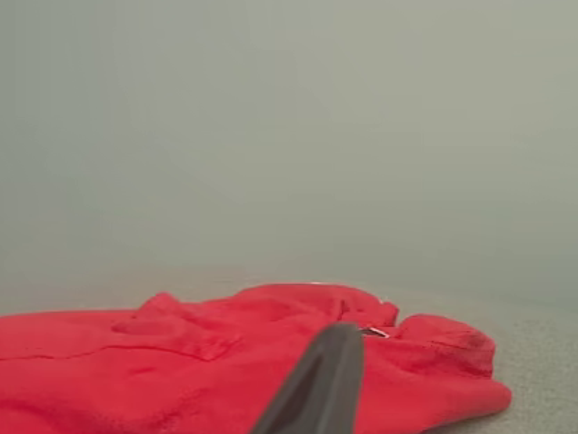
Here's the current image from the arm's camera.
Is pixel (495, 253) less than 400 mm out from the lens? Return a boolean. false
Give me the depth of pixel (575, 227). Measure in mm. 690 mm
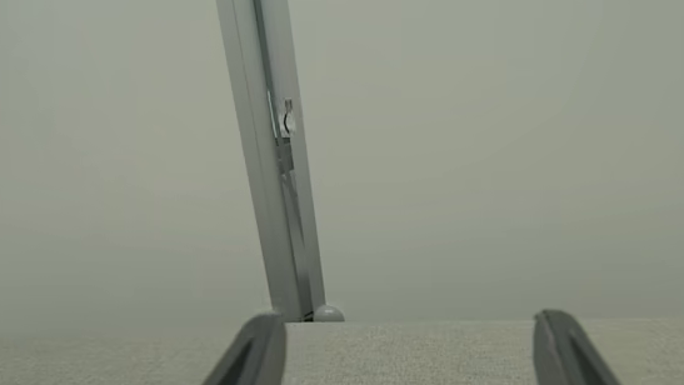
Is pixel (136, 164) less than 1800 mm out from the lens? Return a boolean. true
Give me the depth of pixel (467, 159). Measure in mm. 696 mm
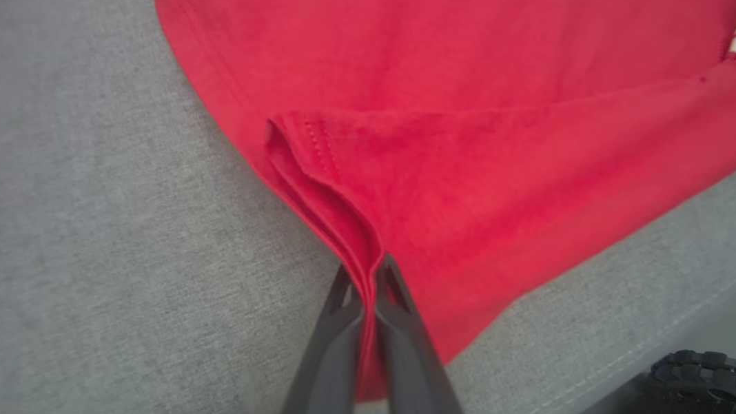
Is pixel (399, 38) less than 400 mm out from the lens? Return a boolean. true
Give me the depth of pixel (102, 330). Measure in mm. 117 mm
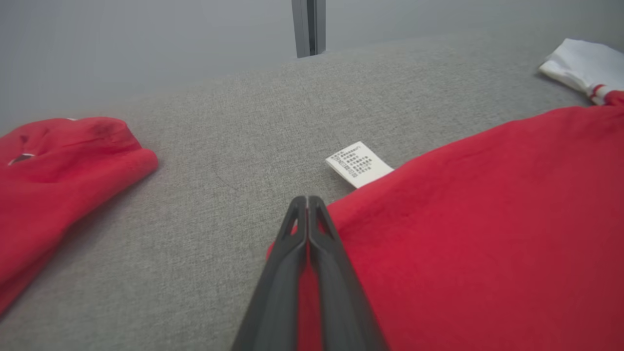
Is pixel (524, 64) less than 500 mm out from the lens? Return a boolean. true
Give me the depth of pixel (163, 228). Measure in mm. 133 mm
